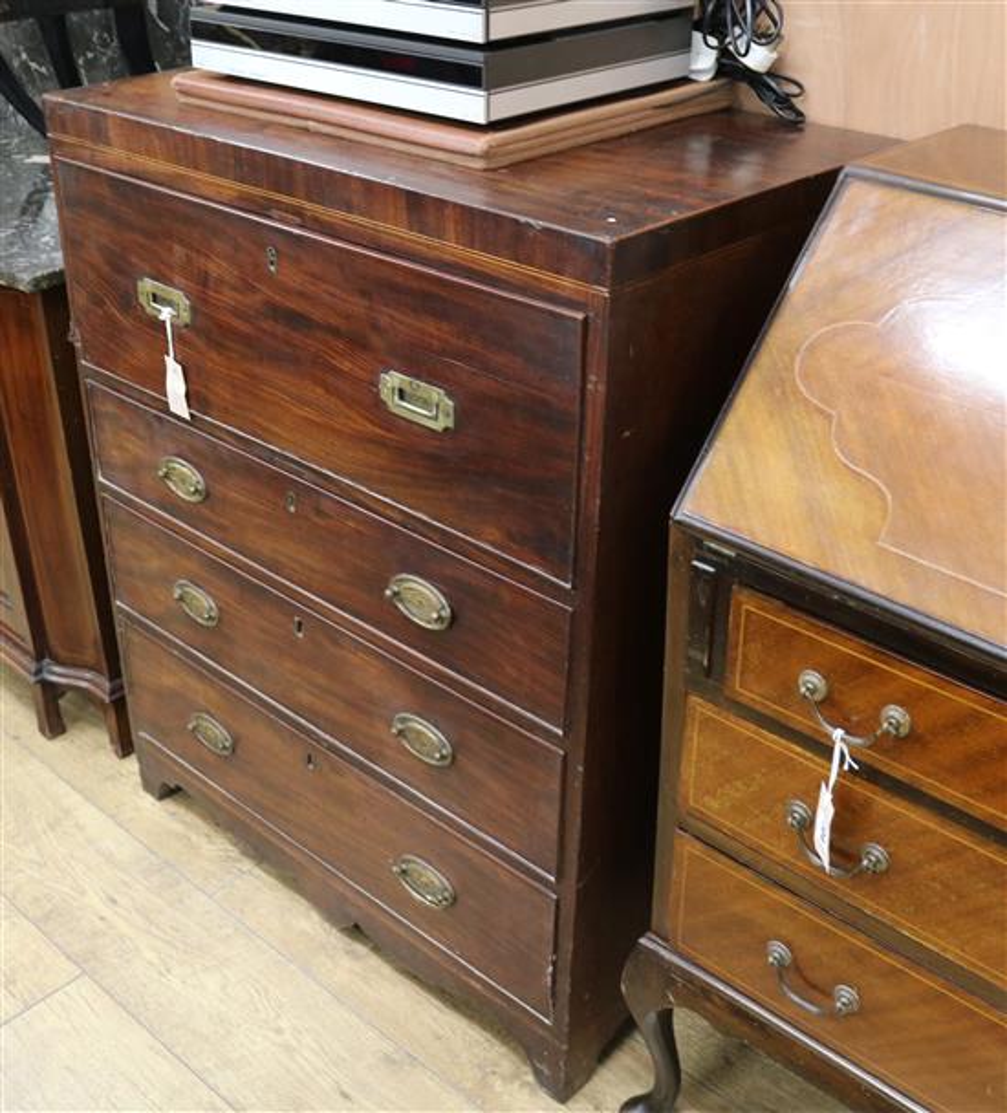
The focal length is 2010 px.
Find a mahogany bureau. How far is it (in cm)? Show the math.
Position in the image: (414, 502)
Edges: (378, 151), (561, 1095)
Span in pixels = √((561 − 378)² + (1095 − 151)²) = 962 px
Actual span ≈ 94.8 cm
Distance = focal length × actual span ÷ span in pixels = 2010 × 94.8 ÷ 962 = 198.1 cm
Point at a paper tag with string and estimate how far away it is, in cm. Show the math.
Position in the image: (828, 799)
Edges: (822, 868), (843, 731)
Span in pixels = √((843 − 822)² + (868 − 731)²) = 139 px
Actual span ≈ 11.6 cm
Distance = focal length × actual span ÷ span in pixels = 2010 × 11.6 ÷ 139 = 167.7 cm
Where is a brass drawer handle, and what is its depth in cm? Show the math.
Position in the image: (887, 716)
Edges: (797, 689), (905, 736)
Span in pixels = √((905 − 797)² + (736 − 689)²) = 118 px
Actual span ≈ 9.7 cm
Distance = focal length × actual span ÷ span in pixels = 2010 × 9.7 ÷ 118 = 165.2 cm
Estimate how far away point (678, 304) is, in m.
1.763
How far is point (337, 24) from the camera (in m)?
1.915
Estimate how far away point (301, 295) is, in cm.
193.7
